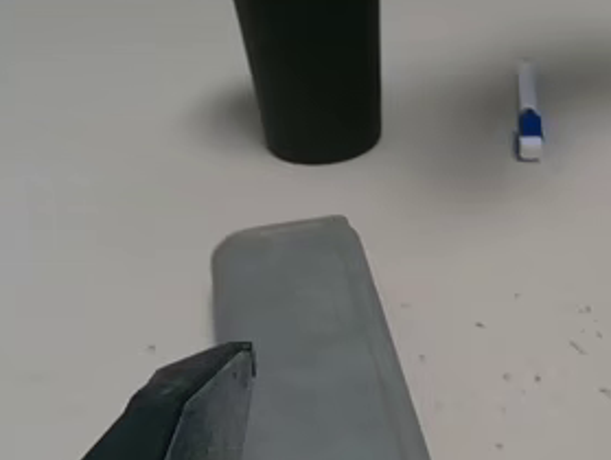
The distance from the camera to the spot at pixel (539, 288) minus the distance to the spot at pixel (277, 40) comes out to -7 cm.
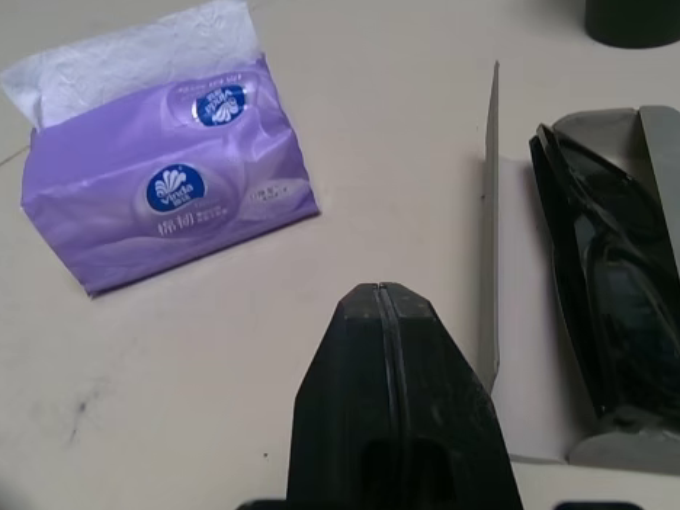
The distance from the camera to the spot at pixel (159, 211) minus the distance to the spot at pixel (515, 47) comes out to -10 cm.
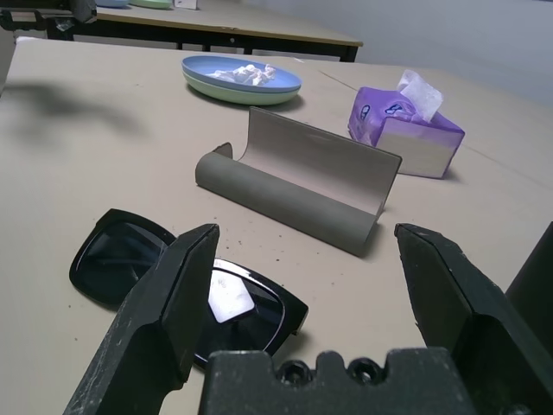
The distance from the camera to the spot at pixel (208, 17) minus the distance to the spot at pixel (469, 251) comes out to 102 cm.
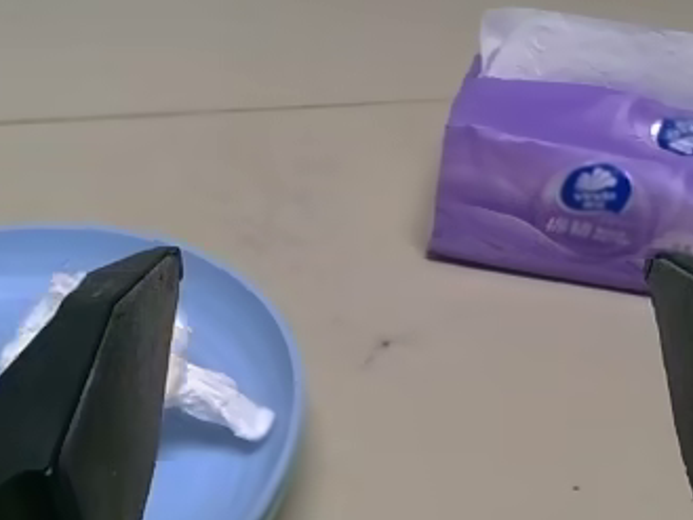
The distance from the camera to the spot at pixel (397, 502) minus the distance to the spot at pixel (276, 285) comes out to -9 cm.
